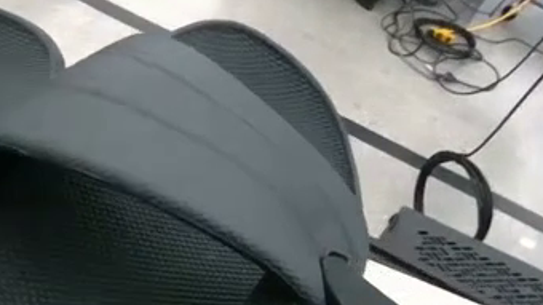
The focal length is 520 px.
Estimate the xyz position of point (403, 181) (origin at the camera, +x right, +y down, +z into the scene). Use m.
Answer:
(0.416, 0.094, 1.642)

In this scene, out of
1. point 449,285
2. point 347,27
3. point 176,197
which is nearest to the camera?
point 176,197

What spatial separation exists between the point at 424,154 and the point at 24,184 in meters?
1.725

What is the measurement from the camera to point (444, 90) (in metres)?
2.028

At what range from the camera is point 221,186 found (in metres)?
0.094

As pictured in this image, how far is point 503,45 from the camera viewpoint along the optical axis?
2.362m

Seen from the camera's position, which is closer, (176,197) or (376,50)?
(176,197)

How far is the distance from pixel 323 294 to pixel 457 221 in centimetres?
155.9

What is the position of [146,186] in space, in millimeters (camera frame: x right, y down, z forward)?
(-21, 6, 83)

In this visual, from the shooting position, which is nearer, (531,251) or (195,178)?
(195,178)

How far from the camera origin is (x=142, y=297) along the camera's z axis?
4.89 inches

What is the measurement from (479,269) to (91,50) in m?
1.386

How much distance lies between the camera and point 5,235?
11.9 cm

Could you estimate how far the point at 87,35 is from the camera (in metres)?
1.722

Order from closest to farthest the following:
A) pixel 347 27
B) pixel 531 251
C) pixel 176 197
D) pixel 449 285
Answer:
pixel 176 197 < pixel 449 285 < pixel 531 251 < pixel 347 27

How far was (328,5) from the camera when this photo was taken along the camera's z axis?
87.57 inches

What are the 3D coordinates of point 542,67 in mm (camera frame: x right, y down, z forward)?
(1187, -368, 2315)

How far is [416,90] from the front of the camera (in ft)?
6.506

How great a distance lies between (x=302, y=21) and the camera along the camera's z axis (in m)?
2.097

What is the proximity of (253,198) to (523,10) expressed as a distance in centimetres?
285.8

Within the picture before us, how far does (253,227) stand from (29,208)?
0.212ft

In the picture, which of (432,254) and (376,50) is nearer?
(432,254)
